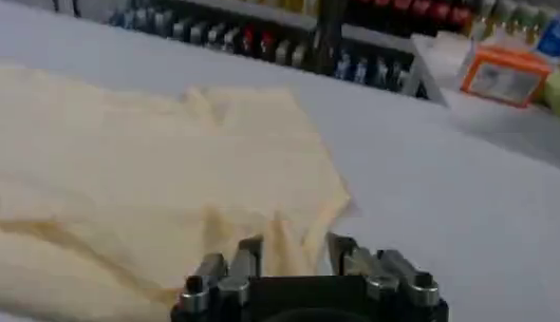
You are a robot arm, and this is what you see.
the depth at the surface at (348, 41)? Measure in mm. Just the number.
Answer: 1510
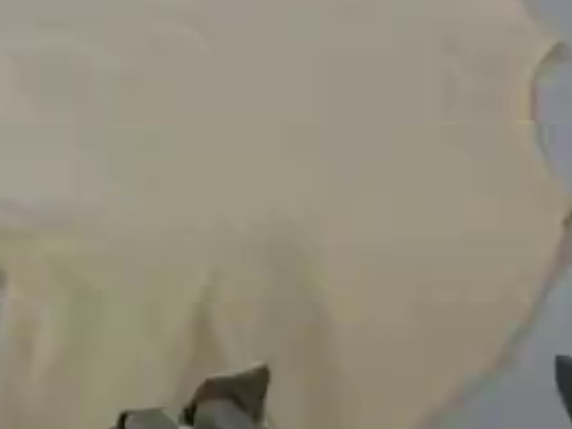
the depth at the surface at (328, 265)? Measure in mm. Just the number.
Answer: 327
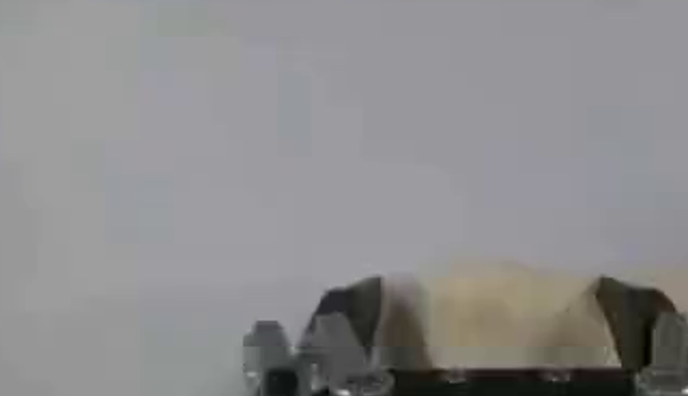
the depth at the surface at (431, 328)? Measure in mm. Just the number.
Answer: 226
